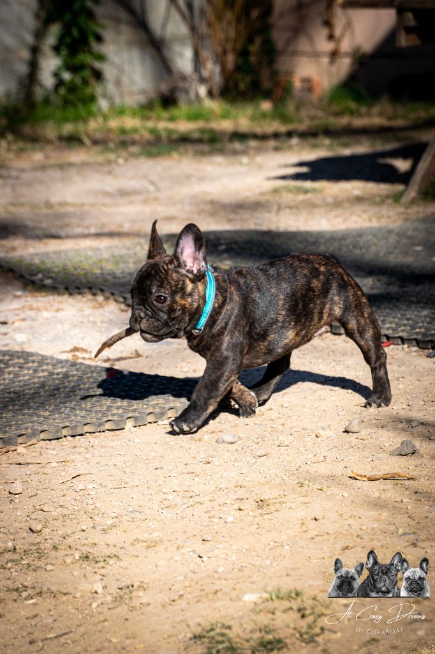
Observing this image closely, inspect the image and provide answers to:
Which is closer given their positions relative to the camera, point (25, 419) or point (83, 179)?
point (25, 419)

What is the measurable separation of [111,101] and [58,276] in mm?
9296

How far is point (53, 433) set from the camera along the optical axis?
414 centimetres

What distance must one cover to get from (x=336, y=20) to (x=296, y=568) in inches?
567

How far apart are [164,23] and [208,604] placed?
13980mm

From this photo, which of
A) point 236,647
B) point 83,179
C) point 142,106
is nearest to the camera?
point 236,647

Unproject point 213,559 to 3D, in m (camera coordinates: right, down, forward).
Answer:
(-0.02, 0.85, 2.98)

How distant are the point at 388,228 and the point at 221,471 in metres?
4.51

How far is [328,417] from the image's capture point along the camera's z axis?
13.8 ft

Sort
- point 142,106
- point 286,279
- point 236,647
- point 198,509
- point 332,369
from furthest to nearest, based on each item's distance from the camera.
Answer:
point 142,106 → point 332,369 → point 286,279 → point 198,509 → point 236,647

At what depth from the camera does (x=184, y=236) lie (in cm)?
378

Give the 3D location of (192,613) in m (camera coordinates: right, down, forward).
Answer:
(-0.08, 0.94, 2.66)

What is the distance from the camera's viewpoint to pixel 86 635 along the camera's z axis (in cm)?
261

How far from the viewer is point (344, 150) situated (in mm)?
11516

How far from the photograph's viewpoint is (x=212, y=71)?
15.5 metres

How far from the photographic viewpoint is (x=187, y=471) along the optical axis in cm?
371

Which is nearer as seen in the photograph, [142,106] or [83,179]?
[83,179]

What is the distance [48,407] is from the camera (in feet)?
14.7

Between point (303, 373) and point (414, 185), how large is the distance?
14.5ft

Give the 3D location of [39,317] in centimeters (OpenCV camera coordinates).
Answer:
(-131, -7, 598)

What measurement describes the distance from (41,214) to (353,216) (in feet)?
11.1

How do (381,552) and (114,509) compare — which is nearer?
(381,552)

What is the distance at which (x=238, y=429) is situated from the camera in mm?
4160
